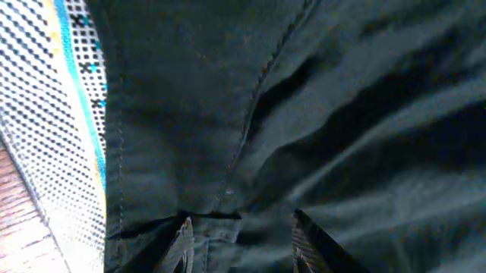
The dark fabric at <294, 103> within 3 cm of the fingers' ends? Write 1 for yes and 0 for no.
Answer: 0
